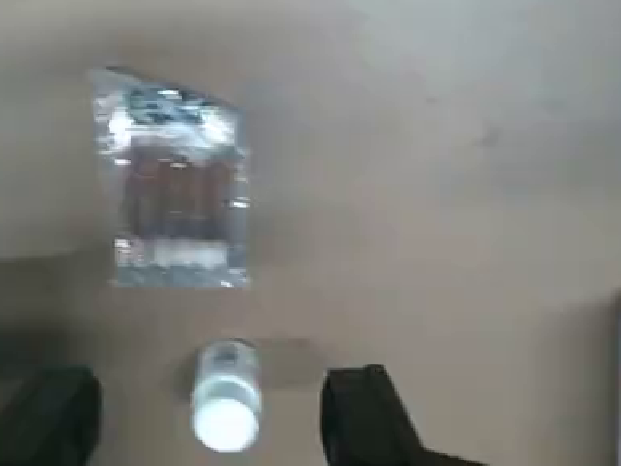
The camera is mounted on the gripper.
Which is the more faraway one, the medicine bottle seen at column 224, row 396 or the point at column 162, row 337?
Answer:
point at column 162, row 337
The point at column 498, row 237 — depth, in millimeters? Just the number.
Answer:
348
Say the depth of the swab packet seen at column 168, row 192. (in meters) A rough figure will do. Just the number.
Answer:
0.32
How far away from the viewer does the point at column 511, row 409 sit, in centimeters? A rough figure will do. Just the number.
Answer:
38
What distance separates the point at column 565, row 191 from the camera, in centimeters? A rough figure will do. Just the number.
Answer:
34
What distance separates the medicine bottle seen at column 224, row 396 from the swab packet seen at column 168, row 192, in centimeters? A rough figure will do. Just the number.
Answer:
11
